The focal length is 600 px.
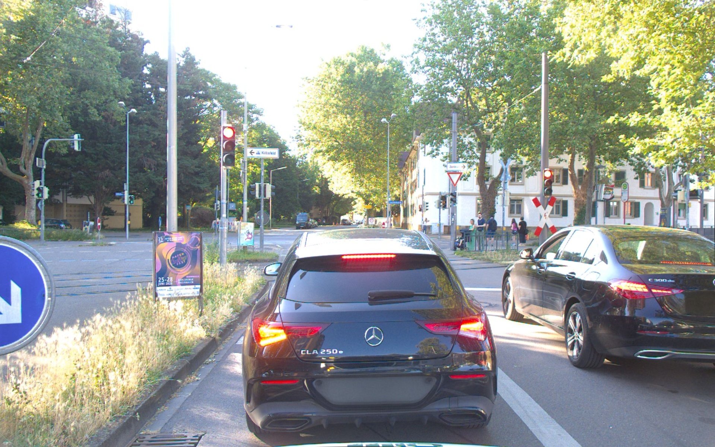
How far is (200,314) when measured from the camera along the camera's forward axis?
818cm

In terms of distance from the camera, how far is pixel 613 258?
608 centimetres

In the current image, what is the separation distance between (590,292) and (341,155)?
58.0 metres

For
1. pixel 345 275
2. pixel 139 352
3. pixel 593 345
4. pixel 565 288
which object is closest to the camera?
pixel 345 275

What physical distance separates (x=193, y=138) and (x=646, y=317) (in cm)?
6011

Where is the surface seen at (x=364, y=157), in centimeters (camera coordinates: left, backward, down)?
(-14, -6355, -629)

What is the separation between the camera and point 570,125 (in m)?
32.2

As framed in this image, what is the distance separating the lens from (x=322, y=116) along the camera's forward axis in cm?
6488

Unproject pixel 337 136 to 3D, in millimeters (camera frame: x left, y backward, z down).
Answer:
(2784, -64189, -8486)

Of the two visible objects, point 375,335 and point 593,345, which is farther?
point 593,345

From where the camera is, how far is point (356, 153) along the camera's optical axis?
65.0 meters

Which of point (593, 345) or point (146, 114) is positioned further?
point (146, 114)

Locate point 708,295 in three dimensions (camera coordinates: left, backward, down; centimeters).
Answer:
(-307, -534, 64)

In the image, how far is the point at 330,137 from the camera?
2508 inches

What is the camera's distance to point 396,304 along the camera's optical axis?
145 inches

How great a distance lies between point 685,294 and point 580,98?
106 feet

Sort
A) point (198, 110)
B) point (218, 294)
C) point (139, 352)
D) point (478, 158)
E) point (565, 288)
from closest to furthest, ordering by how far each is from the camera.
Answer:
1. point (139, 352)
2. point (565, 288)
3. point (218, 294)
4. point (478, 158)
5. point (198, 110)

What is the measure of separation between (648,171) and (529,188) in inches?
416

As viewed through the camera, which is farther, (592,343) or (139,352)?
(592,343)

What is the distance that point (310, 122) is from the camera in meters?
67.9

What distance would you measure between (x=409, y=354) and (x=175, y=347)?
11.1ft

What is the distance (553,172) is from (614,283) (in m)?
56.1

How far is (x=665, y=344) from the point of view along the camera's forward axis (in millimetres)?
5265
